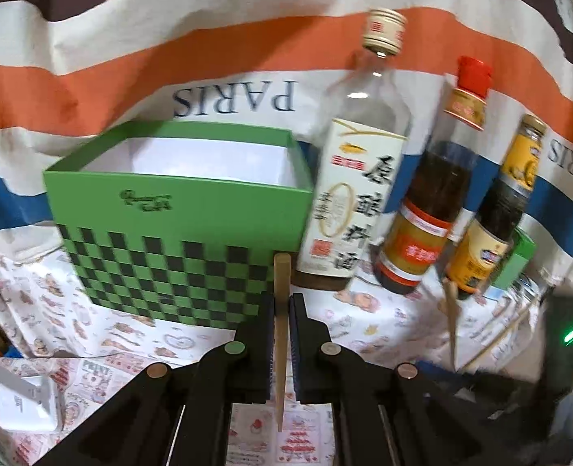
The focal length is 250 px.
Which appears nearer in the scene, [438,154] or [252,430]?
[438,154]

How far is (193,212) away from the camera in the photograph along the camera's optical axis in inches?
4.92

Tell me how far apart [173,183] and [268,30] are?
0.547 ft

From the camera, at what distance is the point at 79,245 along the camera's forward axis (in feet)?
0.44

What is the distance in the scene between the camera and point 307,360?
7.5cm

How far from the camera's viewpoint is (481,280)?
0.797 feet

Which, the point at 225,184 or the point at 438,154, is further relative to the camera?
the point at 438,154

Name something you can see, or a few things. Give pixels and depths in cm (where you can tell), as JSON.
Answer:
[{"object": "white label", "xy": [355, 183], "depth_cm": 18.0}, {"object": "word PARIS", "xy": [226, 98], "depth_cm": 22.1}, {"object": "red cap", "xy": [474, 77]}, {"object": "yellow label", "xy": [476, 258], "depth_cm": 23.3}, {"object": "thin wooden chopstick", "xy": [281, 330]}]

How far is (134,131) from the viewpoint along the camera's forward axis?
0.21 m

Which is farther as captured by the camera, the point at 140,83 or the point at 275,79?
the point at 275,79

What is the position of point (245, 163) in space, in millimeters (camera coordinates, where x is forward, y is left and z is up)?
(241, 41, 70)

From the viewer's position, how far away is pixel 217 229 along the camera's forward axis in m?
0.13

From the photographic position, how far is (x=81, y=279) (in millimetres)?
154

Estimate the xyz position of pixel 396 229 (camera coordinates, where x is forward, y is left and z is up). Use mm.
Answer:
(242, -114, 3)

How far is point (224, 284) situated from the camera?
15.9 cm

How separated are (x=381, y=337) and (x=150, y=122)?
0.35m

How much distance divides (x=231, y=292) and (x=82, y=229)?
114mm

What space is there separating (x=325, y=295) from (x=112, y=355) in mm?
302
